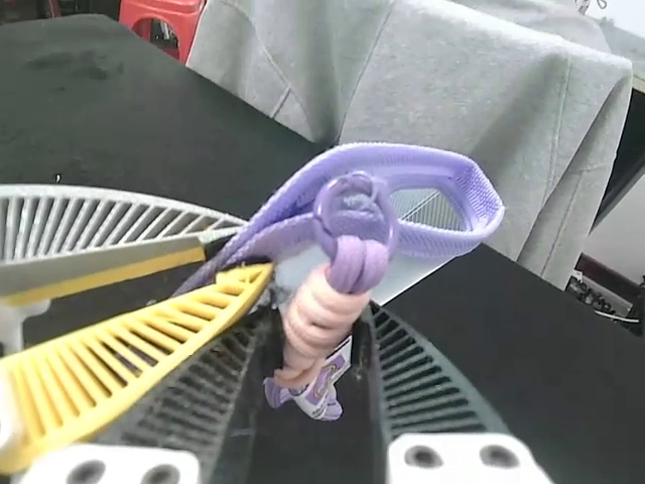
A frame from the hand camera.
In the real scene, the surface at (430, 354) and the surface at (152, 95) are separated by 21.0 in, point to point.
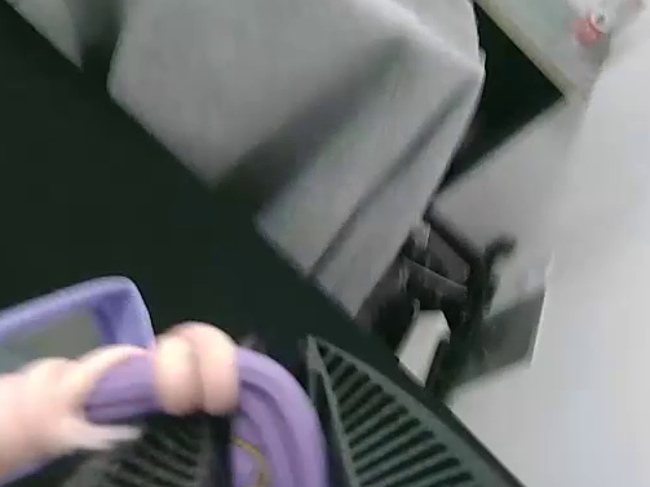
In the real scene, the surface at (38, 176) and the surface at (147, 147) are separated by 4.0 in, point to point.
